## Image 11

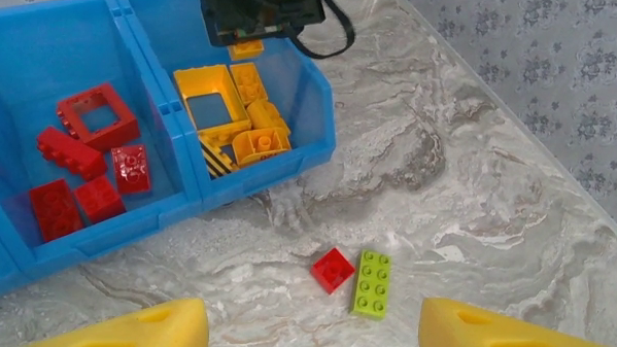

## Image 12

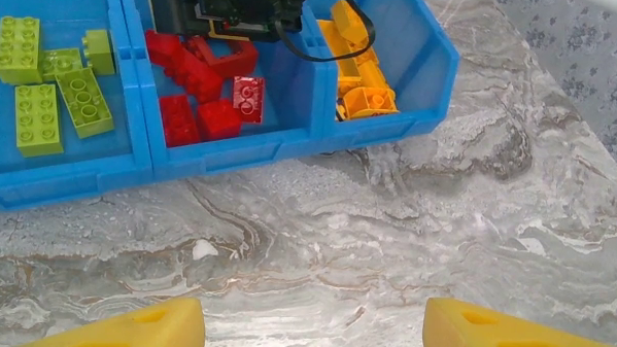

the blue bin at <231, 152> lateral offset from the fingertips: 7.1 centimeters to the left
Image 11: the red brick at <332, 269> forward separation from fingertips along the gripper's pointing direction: 25.1 centimeters
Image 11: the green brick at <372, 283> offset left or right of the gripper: 6.0 centimeters to the right
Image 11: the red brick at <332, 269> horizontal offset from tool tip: 2.1 centimeters to the right
